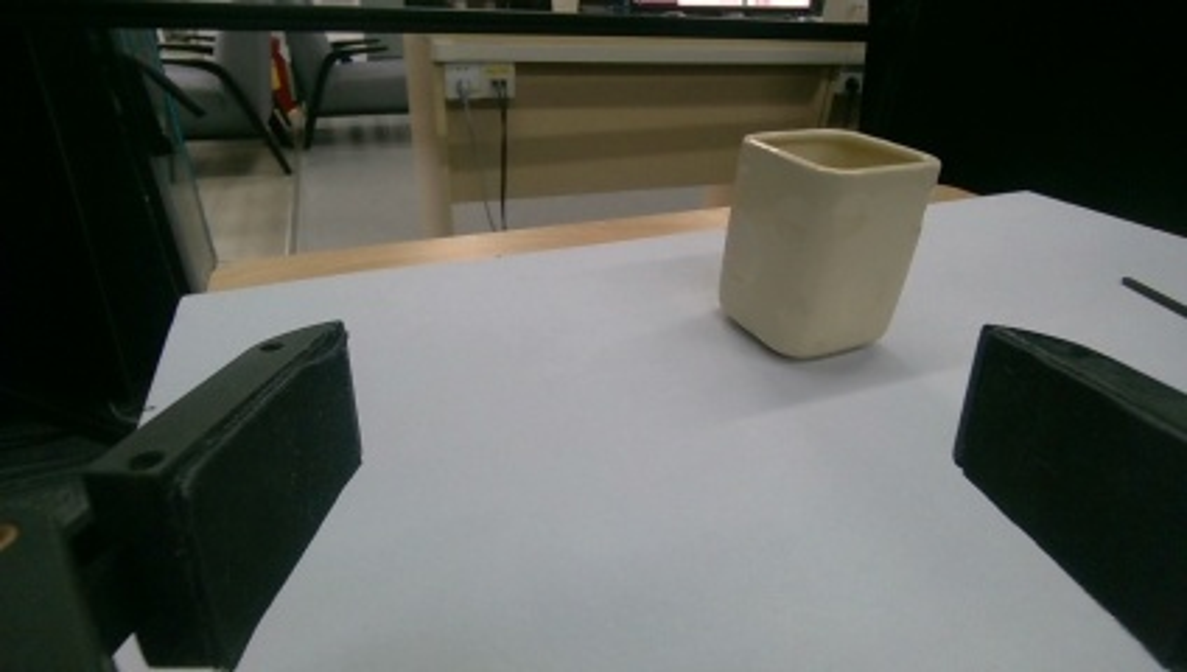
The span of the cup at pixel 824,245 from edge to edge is 9.8 centimetres.
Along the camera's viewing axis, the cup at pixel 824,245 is 29.7 centimetres out.
